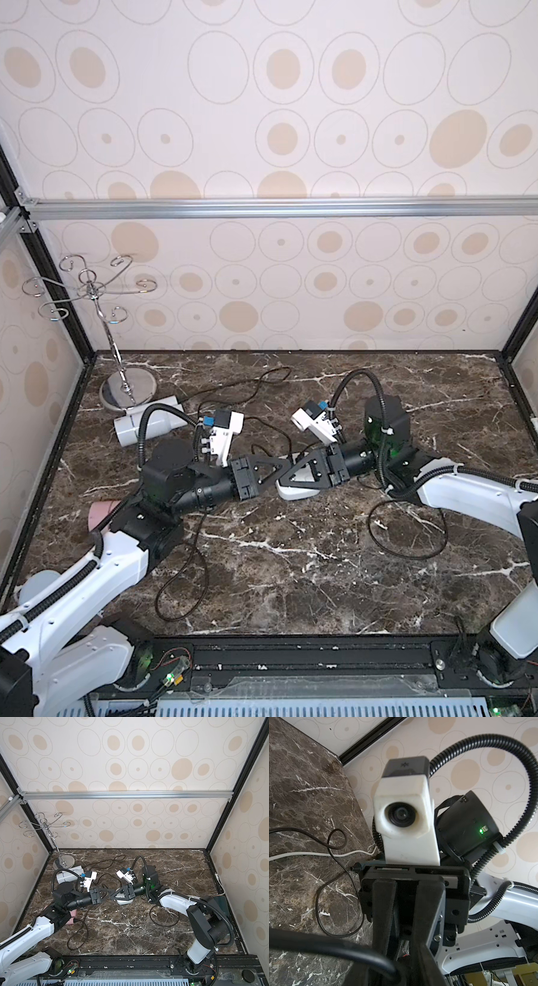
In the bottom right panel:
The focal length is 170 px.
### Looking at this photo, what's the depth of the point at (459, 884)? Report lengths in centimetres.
around 15.0 centimetres

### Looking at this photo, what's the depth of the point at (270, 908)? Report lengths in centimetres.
around 25.6 centimetres

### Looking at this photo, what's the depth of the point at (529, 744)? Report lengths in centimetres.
around 62.8 centimetres

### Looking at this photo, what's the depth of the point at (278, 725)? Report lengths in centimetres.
around 44.7 centimetres

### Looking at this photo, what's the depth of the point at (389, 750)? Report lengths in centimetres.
around 74.8 centimetres

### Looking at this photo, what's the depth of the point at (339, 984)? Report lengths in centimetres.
around 31.6 centimetres

